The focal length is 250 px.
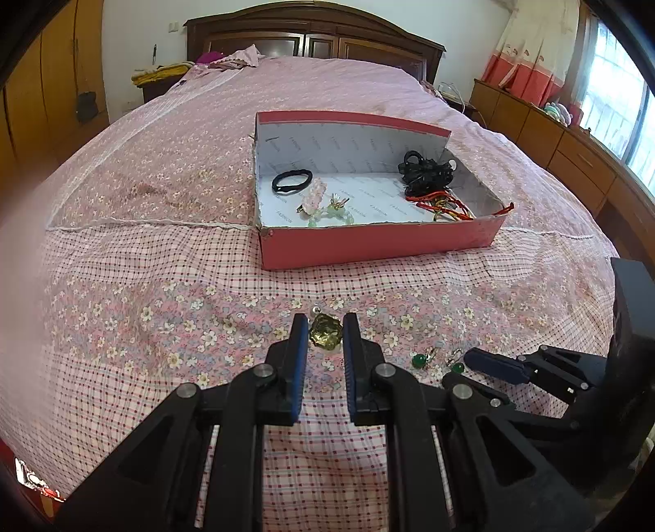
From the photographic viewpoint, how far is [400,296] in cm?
20.0

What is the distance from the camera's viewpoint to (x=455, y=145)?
1.613 feet

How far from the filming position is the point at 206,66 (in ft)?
3.396

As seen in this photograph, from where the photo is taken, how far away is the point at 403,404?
6.1 cm

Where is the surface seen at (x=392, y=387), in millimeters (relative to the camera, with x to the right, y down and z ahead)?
(21, 39, 68)

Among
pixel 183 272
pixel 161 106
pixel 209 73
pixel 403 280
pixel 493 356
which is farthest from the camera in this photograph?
pixel 209 73

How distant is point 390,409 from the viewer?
62mm

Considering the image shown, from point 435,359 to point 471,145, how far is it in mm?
592

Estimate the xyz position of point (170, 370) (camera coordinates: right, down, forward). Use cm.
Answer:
(-10.1, 7.3, 13.2)

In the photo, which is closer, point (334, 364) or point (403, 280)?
point (334, 364)

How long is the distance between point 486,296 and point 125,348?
0.328m

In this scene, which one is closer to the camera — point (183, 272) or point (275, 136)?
point (183, 272)

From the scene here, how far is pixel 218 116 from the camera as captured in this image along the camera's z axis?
471 mm

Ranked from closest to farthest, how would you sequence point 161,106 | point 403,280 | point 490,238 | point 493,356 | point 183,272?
1. point 493,356
2. point 183,272
3. point 403,280
4. point 490,238
5. point 161,106

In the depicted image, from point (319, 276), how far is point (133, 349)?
0.165 meters

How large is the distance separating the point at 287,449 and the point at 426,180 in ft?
1.033

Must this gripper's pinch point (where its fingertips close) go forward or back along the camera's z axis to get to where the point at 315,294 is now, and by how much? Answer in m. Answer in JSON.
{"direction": "forward", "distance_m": 0.069}

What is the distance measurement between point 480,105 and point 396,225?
251.1cm

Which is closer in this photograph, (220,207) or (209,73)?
(220,207)

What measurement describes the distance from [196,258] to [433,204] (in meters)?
0.284

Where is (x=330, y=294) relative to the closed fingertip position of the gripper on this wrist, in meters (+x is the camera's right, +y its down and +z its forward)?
(0.006, -0.008, 0.070)

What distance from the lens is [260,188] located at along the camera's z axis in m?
0.286

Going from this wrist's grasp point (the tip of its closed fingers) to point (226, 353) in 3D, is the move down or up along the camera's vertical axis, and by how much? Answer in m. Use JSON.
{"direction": "down", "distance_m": 0.028}

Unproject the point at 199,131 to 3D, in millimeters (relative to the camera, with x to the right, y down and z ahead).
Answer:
(-241, -252, 399)

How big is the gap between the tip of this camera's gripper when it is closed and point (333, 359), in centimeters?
4.9

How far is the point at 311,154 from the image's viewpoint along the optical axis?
0.304 m

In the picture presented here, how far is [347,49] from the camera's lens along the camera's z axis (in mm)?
1380
